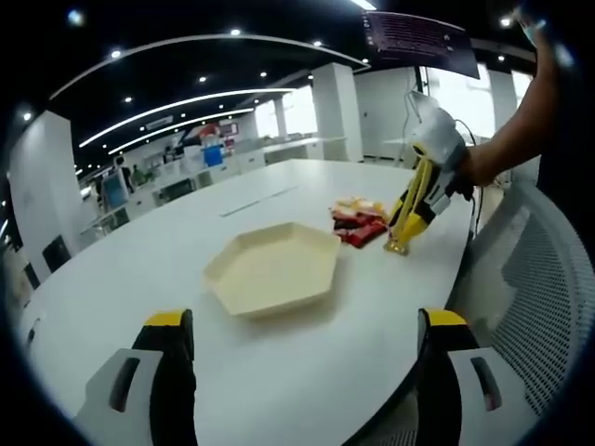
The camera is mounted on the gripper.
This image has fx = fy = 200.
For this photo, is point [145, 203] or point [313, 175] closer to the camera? point [313, 175]
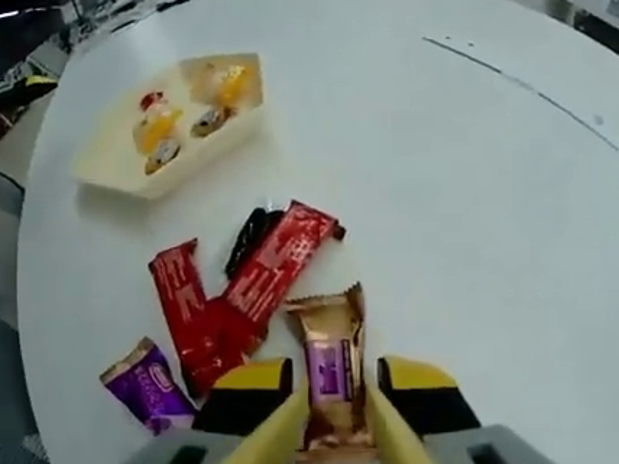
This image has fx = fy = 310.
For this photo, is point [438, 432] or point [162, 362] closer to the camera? point [438, 432]
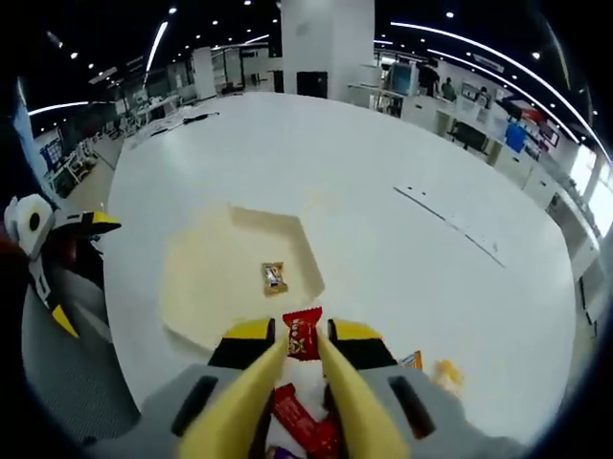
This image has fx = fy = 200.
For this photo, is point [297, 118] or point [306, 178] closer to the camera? point [306, 178]
